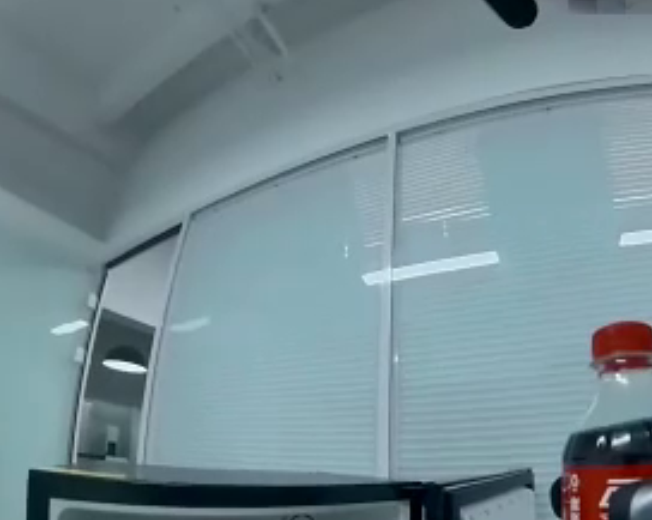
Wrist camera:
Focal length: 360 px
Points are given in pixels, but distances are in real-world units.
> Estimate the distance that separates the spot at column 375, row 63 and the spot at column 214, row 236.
Approximately 0.97 m.
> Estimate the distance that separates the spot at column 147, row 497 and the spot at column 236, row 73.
Approximately 2.24 m.
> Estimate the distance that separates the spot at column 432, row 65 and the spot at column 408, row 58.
Approximately 0.14 m.
